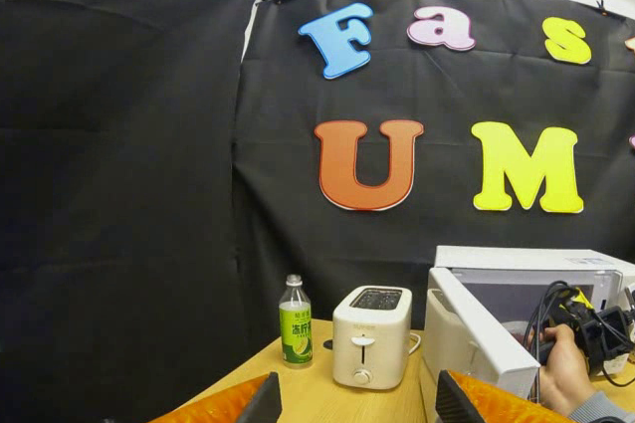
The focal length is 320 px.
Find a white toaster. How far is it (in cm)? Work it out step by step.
Position in the image: (373, 311)
Edge pixels: (332, 335), (408, 339)
Apparent span = √((408 − 332)² + (339 − 335)²) = 76 px
True span ≈ 12.1 cm
Depth = focal length × true span / apparent span = 320 × 12.1 / 76 = 50.9 cm
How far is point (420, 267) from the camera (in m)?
0.850
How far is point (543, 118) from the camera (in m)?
0.774
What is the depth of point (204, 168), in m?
0.751
